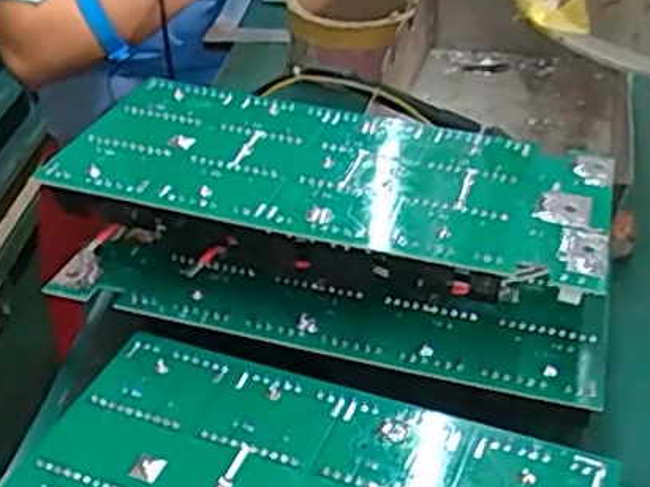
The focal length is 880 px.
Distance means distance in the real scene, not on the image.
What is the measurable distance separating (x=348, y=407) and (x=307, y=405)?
20mm

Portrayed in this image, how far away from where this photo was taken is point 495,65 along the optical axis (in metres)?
0.750

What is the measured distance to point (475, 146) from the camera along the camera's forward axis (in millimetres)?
507

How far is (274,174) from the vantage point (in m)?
0.468

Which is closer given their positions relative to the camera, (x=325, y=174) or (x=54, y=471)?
(x=54, y=471)

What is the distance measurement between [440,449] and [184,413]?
121mm

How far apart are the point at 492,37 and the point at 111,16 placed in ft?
1.284

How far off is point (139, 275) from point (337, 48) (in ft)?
1.101

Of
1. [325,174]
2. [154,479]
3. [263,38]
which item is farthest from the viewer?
[263,38]

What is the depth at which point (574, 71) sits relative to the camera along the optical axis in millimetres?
722

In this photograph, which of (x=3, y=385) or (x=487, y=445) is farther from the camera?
(x=3, y=385)

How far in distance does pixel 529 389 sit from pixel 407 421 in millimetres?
61

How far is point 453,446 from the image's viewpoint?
38.6 centimetres

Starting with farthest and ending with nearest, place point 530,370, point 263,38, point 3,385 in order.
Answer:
point 3,385, point 263,38, point 530,370

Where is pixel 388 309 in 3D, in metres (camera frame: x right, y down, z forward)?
(0.033, 0.035, 0.461)

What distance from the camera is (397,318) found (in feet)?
1.494

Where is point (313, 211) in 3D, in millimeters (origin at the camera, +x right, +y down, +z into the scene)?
(-5, -16, 434)

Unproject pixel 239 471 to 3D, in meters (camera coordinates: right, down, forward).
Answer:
(-0.037, 0.099, 0.381)

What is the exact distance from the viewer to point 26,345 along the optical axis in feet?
5.604

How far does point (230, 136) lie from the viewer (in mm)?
504

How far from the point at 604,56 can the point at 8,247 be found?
138.6 centimetres

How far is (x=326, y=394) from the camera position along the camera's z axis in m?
0.415

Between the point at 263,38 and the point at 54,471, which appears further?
the point at 263,38
